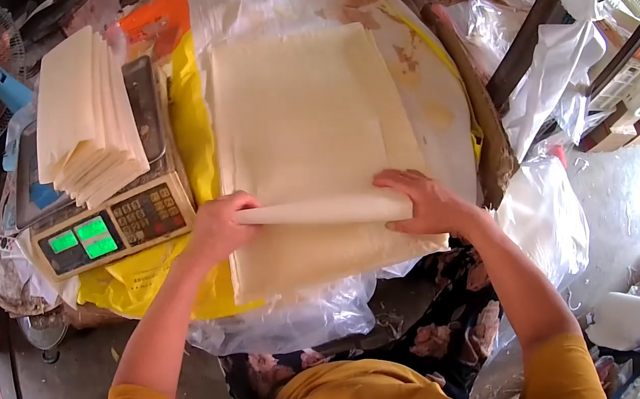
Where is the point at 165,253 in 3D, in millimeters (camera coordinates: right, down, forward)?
(-243, 87, 451)

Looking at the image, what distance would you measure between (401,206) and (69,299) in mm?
621

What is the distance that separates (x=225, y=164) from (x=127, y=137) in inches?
6.85

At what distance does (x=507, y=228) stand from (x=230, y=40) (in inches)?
32.66

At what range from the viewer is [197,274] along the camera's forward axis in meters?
0.357

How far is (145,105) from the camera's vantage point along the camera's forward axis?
0.433 m

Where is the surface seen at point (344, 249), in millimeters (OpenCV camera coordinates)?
(37, 74, 464)

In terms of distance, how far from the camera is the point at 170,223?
44.3 centimetres

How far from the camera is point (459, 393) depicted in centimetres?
45.6

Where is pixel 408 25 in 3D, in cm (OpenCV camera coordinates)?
(21.1, -40.1, 62.6)

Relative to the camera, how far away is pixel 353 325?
0.503m

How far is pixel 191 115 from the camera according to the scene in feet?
1.660

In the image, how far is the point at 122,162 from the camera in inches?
13.77

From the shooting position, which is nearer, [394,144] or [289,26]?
[394,144]

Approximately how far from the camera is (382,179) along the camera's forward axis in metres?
0.451

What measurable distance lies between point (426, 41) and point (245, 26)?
0.392 metres

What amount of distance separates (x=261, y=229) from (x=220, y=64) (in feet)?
1.143

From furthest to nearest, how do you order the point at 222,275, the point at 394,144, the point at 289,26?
1. the point at 289,26
2. the point at 394,144
3. the point at 222,275

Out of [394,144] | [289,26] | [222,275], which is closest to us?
[222,275]

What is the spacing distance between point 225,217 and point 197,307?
0.573 feet

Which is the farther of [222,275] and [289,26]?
[289,26]

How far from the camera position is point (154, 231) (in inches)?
17.18
